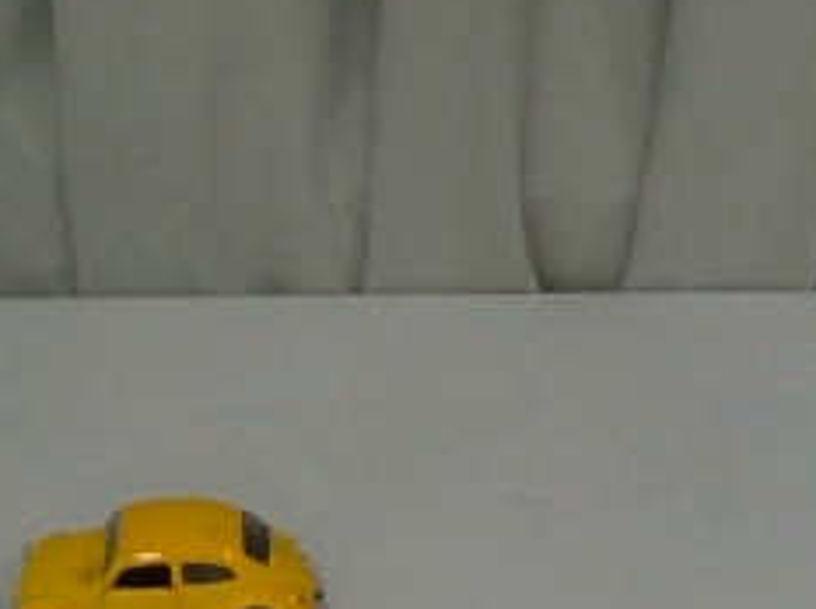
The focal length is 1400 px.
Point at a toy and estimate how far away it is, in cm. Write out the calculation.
Location: (173, 572)
Edges: (20, 583), (313, 567)
Size in pixels = sqrt((313 - 20)^2 + (583 - 567)^2) = 293 px
Real size ≈ 9.6 cm
Depth = focal length * real size / size in pixels = 1400 * 9.6 / 293 = 45.9 cm
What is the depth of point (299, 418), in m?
0.600
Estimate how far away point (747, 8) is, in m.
0.578
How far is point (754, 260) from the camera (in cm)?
65.0
